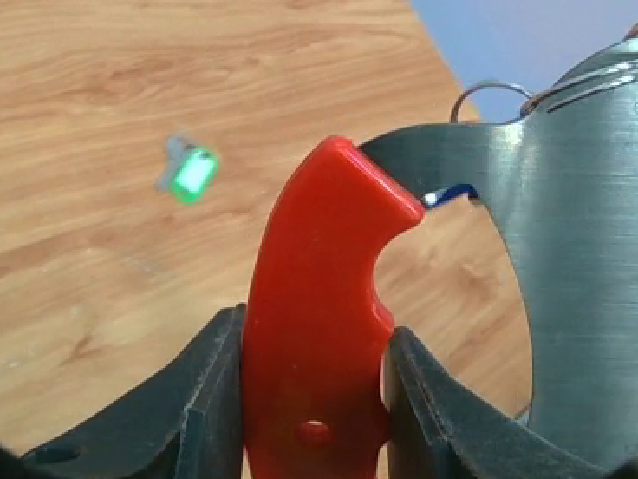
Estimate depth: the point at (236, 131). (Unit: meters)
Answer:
0.530 meters.
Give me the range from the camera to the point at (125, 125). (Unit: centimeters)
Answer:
47.3 centimeters.
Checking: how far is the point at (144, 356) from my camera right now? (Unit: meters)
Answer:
0.409 meters.
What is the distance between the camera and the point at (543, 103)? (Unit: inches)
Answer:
3.8 inches.
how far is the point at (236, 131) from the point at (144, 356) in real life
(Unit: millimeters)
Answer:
201 millimeters.
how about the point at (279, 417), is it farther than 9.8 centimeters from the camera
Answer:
Yes.
